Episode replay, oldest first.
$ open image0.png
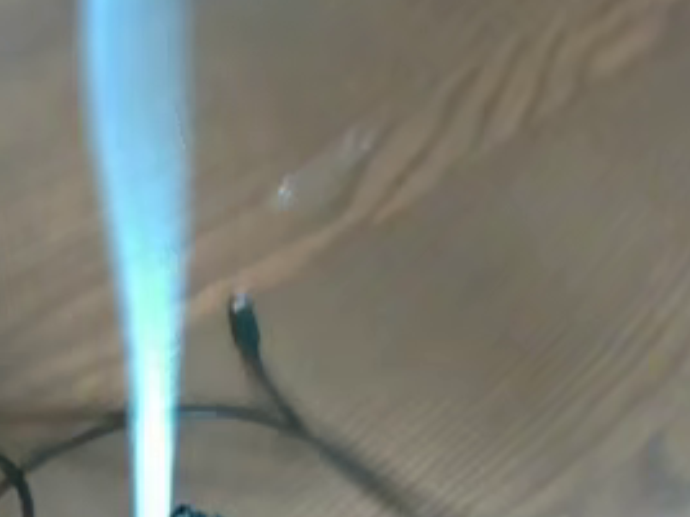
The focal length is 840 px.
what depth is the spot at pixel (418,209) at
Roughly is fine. The depth is 20 inches.
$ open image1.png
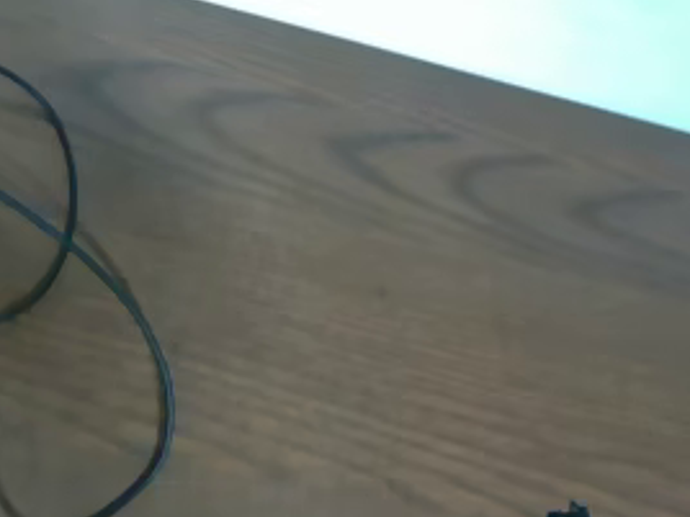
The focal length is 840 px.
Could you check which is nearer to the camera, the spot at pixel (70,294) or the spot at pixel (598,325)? The spot at pixel (70,294), it seems.
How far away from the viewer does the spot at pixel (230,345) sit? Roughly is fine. The spot at pixel (230,345) sits about 21 inches away.
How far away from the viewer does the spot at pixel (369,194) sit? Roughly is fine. The camera is 24 inches from the spot at pixel (369,194).
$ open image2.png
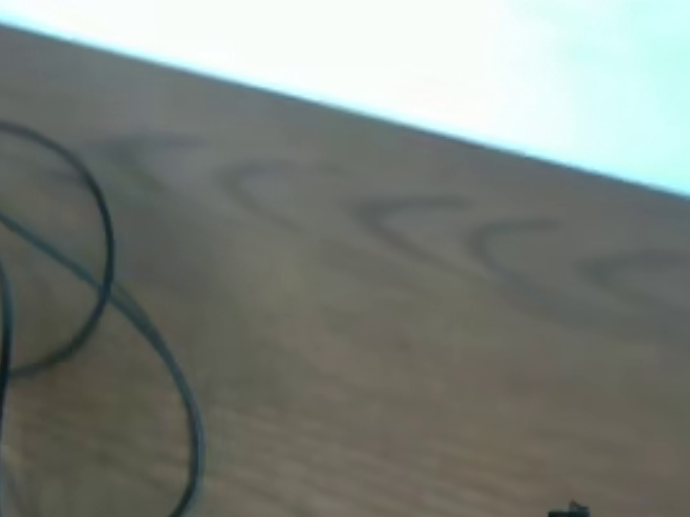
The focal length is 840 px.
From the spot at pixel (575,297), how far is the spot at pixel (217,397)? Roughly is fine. Best guess: 12 inches.
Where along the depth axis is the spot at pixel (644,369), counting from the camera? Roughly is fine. Maybe 27 inches.
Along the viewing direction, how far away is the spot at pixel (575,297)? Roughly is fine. It's roughly 28 inches from the lens.
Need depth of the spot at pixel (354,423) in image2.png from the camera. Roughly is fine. Depth: 23 inches.
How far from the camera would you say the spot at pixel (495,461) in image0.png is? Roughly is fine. 17 inches from the camera.
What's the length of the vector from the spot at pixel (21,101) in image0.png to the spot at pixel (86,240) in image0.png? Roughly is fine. I'd say 4 inches.
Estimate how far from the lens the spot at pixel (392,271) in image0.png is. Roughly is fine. Estimated at 19 inches.
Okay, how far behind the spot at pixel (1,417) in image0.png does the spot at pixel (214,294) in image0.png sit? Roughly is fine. The spot at pixel (214,294) in image0.png sits 3 inches further back.
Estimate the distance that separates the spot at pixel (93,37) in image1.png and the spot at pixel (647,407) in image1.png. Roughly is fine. 19 inches
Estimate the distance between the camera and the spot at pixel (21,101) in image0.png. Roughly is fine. It's 17 inches away.
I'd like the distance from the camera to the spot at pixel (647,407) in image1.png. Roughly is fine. Roughly 25 inches.
